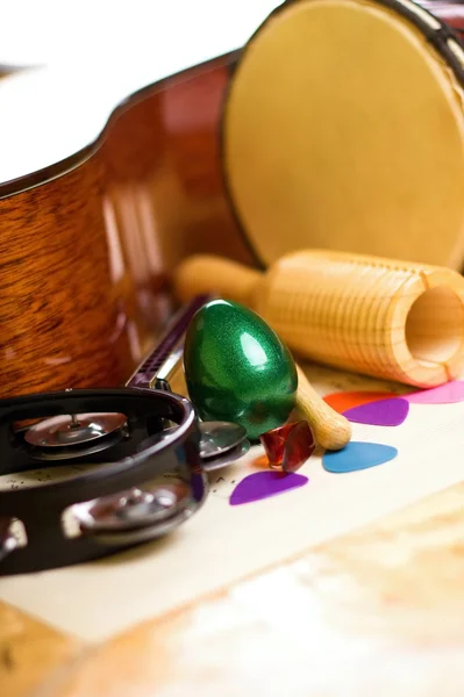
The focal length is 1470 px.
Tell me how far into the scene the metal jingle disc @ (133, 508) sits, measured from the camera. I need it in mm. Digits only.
519

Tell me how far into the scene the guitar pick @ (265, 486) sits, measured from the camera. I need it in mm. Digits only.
571

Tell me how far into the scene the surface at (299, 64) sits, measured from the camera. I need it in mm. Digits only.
721

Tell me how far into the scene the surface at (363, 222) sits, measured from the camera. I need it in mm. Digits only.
714

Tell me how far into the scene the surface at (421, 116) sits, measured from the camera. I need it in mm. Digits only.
670

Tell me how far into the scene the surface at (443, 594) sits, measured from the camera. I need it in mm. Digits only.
491

